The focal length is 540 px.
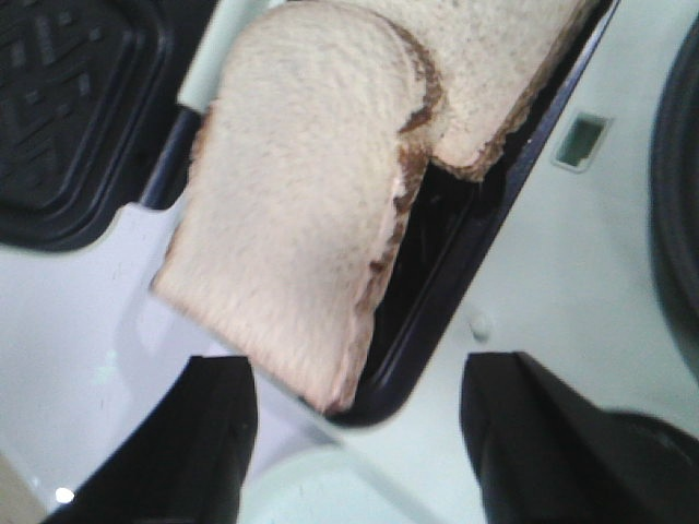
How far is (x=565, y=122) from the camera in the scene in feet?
0.58

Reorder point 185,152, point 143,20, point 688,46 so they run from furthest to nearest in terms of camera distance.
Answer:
point 185,152, point 143,20, point 688,46

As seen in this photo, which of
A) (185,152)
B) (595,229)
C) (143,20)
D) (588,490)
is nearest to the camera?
(588,490)

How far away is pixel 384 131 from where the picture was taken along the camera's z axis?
0.17 metres

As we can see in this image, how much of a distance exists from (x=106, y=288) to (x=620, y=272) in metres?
0.32

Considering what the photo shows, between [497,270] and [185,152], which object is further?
[185,152]

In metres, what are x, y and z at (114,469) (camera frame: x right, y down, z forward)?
(-0.033, 0.032, 0.078)

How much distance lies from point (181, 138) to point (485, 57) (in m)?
0.14

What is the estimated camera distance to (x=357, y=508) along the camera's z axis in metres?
0.25

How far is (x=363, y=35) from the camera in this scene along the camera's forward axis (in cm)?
18.0

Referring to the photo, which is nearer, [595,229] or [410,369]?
[595,229]

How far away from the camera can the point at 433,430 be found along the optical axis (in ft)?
0.61

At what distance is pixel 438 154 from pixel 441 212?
0.097ft

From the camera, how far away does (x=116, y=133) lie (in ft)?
0.76

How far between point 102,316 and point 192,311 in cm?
17.2

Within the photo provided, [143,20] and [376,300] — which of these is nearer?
[376,300]

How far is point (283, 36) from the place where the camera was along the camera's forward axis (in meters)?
0.20

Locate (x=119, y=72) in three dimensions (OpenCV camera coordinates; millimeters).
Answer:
(-94, -73, 224)

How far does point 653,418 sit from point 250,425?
0.12m

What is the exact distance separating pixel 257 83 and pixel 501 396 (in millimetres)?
153

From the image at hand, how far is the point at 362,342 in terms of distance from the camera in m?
0.19

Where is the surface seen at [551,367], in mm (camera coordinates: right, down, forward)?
(65, 37, 171)

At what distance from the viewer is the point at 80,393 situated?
0.36 meters
